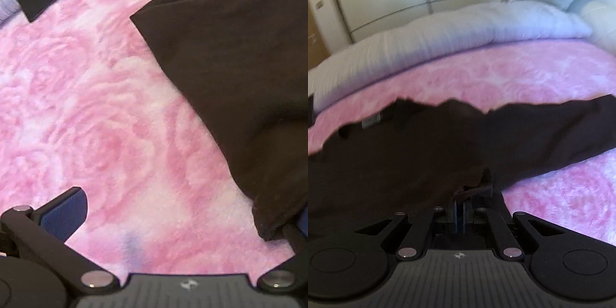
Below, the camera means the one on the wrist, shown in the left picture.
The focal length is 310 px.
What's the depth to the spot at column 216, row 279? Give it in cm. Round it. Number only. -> 6
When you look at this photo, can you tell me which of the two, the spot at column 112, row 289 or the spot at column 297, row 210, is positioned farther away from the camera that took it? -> spot at column 297, row 210
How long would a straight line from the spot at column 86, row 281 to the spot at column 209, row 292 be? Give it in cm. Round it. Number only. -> 3
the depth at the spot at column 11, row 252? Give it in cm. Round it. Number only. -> 9
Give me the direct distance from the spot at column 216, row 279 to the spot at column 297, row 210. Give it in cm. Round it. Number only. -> 7
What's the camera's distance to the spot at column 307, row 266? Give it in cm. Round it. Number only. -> 6
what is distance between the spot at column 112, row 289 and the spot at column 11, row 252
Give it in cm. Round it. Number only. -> 5
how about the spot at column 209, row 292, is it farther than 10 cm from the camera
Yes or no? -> no
